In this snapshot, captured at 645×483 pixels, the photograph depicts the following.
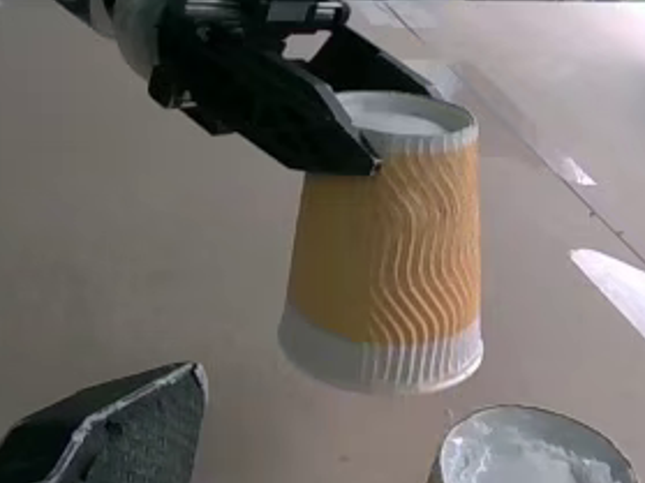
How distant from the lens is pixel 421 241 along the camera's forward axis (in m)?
0.291

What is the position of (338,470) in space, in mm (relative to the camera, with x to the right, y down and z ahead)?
(6, 83, 326)

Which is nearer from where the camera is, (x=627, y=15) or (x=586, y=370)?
(x=586, y=370)

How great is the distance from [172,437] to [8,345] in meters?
0.303

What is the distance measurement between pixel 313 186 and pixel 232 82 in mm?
41

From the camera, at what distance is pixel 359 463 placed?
1.076 feet

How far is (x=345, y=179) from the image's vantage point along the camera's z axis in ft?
0.944

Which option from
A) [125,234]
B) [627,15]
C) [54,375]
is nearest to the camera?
[54,375]

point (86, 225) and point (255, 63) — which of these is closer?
point (255, 63)

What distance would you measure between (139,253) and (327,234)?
0.522ft

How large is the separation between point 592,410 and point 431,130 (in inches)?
5.54

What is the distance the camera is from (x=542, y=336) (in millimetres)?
398

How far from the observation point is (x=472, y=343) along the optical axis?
31.7 cm

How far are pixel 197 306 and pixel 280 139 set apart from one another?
13.2cm

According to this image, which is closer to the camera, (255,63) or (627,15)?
(255,63)

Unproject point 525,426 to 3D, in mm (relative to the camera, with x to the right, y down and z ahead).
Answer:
(54, 50, 237)

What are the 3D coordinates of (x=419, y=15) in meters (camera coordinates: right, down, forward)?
(0.081, -0.185, 0.754)

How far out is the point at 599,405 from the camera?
36.1 centimetres

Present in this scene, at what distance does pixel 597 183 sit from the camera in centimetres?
52.6

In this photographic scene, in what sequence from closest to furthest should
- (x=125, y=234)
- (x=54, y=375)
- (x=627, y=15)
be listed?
(x=54, y=375) < (x=125, y=234) < (x=627, y=15)

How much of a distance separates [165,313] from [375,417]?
4.16 inches

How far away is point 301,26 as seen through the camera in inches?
12.92

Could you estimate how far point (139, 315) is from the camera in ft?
1.294
